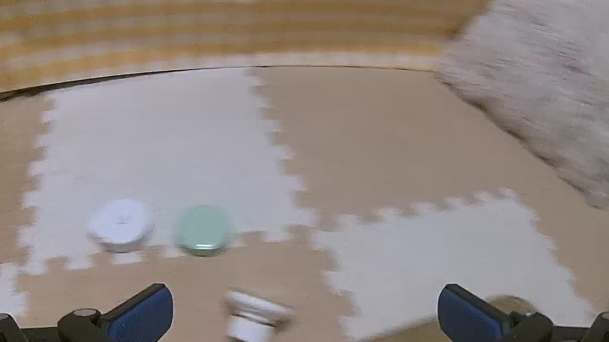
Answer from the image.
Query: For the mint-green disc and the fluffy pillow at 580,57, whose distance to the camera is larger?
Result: The fluffy pillow is the more distant one.
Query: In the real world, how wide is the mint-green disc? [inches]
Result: That'd be about 2.0 inches.
